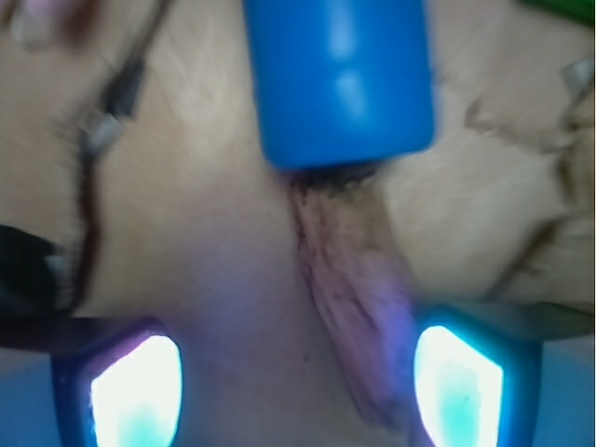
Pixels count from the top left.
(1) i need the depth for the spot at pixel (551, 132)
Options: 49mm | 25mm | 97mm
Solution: 97mm
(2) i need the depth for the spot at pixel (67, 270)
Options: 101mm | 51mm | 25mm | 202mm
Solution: 101mm
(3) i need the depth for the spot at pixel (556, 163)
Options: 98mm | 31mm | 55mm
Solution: 98mm
